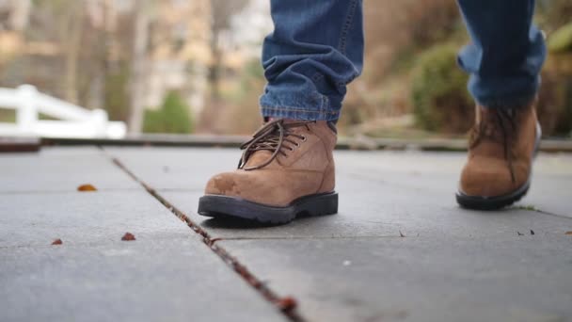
Query: Is the black rubber sole located at x=267, y=210 nearer to the camera than the boot toe cap located at x=486, y=181, or the other way round?
Result: The black rubber sole
Query: How long do you think the boot toe cap located at x=486, y=181 is? A rough figure will do.
Result: 0.1 m
Query: Tell me how far into the scene the brown leather work boot located at x=278, y=175 sits, measured from the camera. A rough figure will do.
Result: 1.8 m
